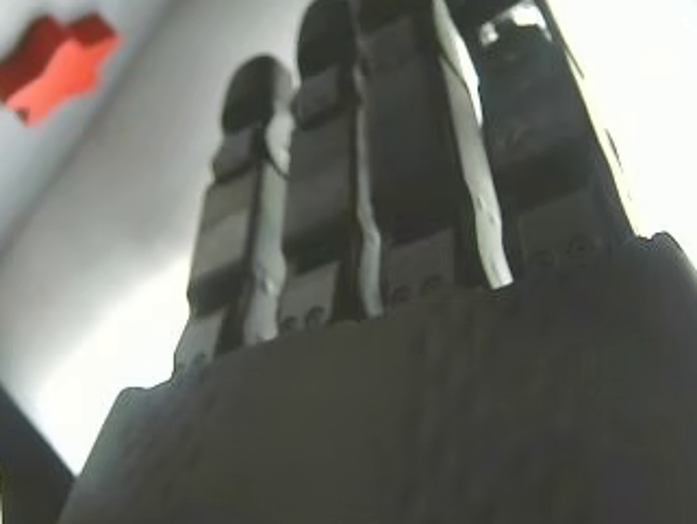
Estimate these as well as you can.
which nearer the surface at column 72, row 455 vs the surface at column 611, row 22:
surface at column 611, row 22
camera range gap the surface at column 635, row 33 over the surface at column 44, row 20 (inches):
2.2
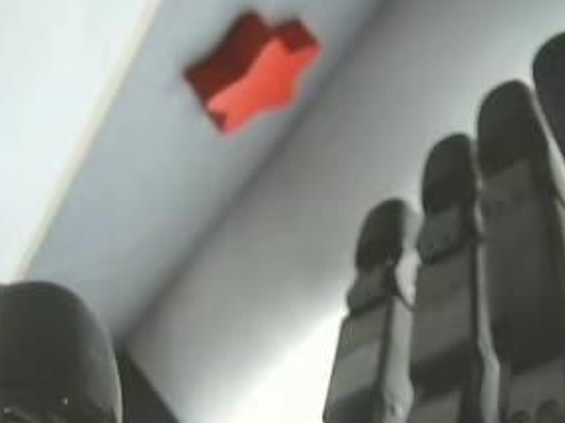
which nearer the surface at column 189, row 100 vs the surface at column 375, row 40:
surface at column 189, row 100
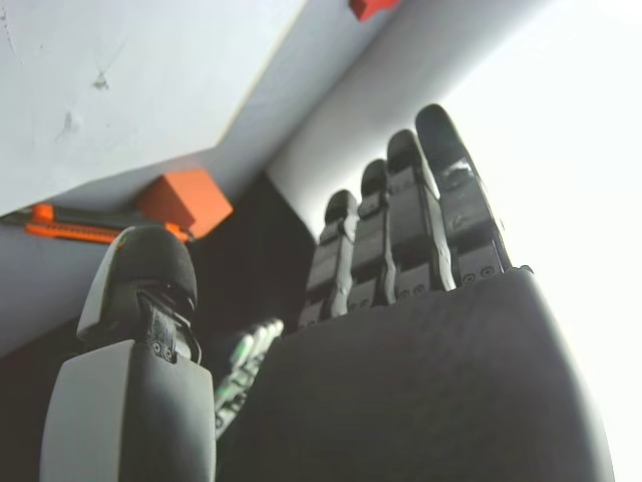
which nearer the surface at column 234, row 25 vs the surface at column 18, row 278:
surface at column 234, row 25
